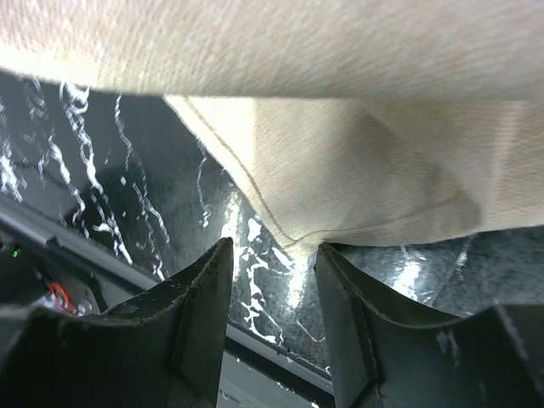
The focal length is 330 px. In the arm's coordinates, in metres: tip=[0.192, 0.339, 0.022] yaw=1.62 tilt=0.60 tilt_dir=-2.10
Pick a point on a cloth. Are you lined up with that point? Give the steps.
Cloth: at (371, 122)
Where the gripper would land if it went straight down: (284, 236)
Error right in the picture ≈ 0.033 m
Error up in the picture ≈ 0.060 m
Picture right, in the arm's axes = (cos(yaw), sin(yaw)) = (cos(1.62), sin(1.62)) = (-0.049, 0.999)
Picture up, in the arm's axes = (-sin(yaw), cos(yaw)) = (-0.999, -0.049)
Move = error right × picture right + error up × picture up = 0.033 × (-0.049, 0.999) + 0.060 × (-0.999, -0.049) = (-0.062, 0.030) m
Target = tip + move = (0.192, 0.339) + (-0.062, 0.030) = (0.130, 0.369) m
Length of the move = √((-0.062)² + 0.030²) = 0.069 m
Lined up (within 0.02 m)? 0.069 ≥ 0.02, so no
